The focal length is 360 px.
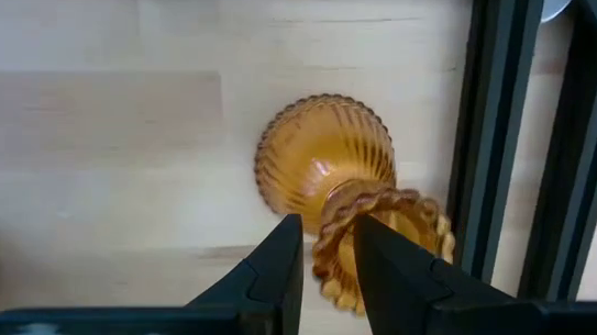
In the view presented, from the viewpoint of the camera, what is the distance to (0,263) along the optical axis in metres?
0.18

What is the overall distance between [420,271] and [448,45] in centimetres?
13.9

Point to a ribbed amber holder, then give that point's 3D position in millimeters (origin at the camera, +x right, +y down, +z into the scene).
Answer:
(330, 165), at (13, -1, 144)

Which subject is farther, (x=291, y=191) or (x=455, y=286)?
(x=291, y=191)

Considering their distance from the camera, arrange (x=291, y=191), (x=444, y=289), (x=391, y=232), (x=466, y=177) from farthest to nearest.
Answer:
(x=466, y=177), (x=291, y=191), (x=391, y=232), (x=444, y=289)

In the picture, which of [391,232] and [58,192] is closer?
[391,232]

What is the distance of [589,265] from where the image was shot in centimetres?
21.5

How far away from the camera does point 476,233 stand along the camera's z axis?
181mm

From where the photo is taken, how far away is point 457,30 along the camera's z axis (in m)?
0.17

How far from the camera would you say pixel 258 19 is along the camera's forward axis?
0.16 meters

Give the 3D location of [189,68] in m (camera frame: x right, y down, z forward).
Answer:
(-0.050, -0.045, 0.164)

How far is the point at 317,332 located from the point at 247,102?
0.452ft

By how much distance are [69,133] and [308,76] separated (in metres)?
0.11

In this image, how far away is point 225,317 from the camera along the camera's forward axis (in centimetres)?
3.4

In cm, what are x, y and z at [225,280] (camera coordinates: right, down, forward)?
(-1.4, 2.1, 6.7)

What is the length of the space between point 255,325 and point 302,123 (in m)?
0.12

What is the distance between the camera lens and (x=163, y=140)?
6.74 inches

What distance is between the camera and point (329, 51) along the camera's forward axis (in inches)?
6.62
